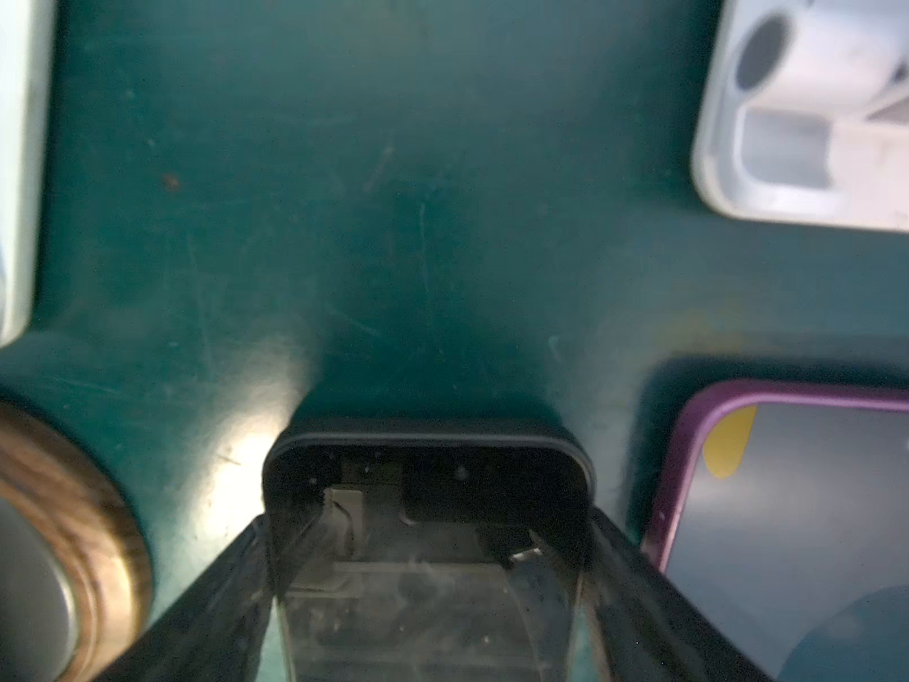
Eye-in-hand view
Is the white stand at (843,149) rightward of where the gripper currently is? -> Yes.
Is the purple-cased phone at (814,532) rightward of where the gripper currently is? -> Yes.
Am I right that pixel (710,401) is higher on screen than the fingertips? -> Yes.
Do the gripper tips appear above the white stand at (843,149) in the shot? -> No.
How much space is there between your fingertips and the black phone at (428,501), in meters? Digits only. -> 0.017
